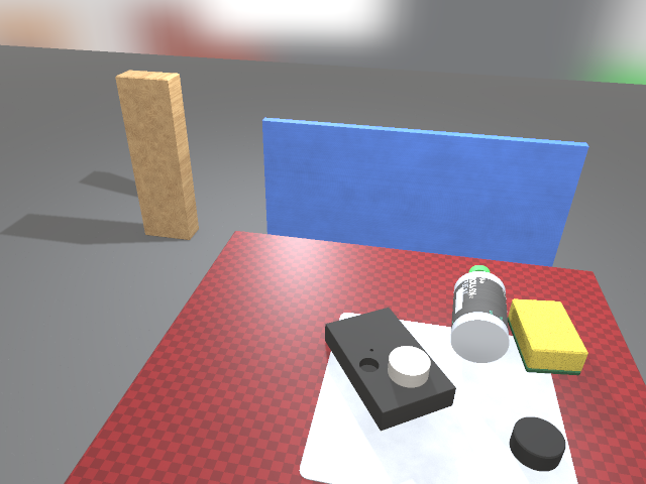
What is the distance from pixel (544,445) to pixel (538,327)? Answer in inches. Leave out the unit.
6.7
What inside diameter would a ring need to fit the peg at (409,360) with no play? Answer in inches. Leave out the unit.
1.8
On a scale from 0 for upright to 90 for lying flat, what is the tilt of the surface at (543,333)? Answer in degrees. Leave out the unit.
90
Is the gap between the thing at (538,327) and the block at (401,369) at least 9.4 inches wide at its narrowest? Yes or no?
no
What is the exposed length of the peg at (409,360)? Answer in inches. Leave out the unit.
0.7
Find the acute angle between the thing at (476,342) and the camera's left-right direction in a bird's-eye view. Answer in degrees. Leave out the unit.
75
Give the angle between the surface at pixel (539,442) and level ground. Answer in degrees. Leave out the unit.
0
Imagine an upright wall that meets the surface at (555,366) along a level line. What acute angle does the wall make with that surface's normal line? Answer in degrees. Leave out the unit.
89
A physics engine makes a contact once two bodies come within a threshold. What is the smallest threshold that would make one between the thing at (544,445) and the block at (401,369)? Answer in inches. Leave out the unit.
2.7
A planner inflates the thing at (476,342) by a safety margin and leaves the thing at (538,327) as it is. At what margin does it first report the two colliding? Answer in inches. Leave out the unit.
0.3
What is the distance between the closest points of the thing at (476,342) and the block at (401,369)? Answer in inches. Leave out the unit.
1.5
